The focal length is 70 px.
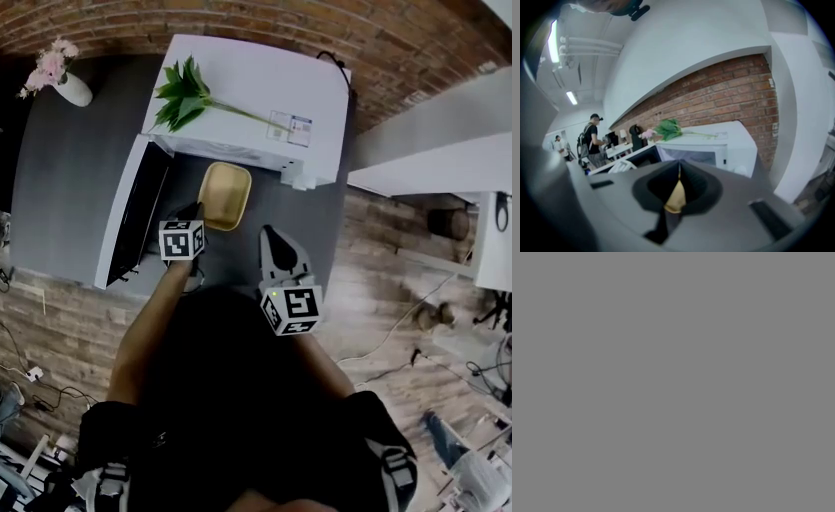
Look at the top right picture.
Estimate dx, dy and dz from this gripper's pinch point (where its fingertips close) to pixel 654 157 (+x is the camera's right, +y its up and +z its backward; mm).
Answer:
(-123, -125, -258)

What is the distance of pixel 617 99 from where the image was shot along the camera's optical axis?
124.8 cm

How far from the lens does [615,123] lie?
2178 millimetres

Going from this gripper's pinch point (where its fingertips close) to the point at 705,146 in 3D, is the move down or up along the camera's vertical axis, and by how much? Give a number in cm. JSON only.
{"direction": "down", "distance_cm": 2.4}

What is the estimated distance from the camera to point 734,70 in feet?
1.223

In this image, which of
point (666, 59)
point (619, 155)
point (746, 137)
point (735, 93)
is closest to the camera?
point (746, 137)

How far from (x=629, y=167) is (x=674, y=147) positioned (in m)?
0.202

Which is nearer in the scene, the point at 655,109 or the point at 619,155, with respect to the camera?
the point at 655,109

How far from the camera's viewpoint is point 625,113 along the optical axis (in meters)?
1.248

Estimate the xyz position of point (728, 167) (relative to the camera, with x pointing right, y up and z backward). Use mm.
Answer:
(152, -133, -183)

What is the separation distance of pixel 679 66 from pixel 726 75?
33.5 cm

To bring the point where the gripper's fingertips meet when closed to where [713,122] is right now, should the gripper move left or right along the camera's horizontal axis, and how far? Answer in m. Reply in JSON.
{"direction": "right", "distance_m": 0.278}

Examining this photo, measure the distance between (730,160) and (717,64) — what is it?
1.980 feet

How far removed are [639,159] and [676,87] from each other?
0.634 m

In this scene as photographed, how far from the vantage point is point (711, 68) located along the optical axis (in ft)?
1.474

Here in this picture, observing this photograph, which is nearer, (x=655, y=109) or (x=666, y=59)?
(x=666, y=59)

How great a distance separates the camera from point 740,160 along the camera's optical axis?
155 mm

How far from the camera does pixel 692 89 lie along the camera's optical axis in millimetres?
570

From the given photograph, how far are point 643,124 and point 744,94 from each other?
1243 millimetres

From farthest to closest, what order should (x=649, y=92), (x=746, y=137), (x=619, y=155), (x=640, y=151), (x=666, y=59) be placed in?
(x=619, y=155) → (x=649, y=92) → (x=666, y=59) → (x=640, y=151) → (x=746, y=137)

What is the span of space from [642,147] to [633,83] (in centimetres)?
87.5

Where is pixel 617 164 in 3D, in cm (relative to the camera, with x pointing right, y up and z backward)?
(-17.3, -11.7, -15.7)

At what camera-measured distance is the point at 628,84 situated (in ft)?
2.808

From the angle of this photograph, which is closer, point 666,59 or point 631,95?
point 666,59

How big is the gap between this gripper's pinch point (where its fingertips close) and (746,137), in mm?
233

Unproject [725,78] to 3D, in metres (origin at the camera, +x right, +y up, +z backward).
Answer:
(0.327, 0.324, -0.422)

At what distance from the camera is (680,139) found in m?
0.345
